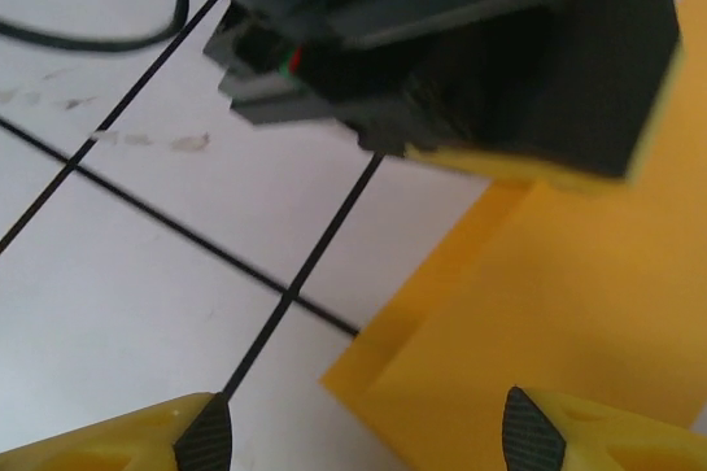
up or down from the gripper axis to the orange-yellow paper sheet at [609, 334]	down
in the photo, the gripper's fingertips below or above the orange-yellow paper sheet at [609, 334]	below
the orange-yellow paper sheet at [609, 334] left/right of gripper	right
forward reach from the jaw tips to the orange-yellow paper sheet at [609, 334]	63 mm
